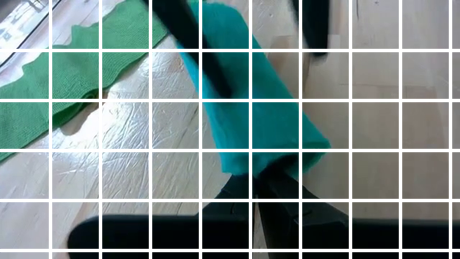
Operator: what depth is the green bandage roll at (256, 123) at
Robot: roughly 3.6 in
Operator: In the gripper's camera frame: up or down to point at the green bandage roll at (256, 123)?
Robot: up
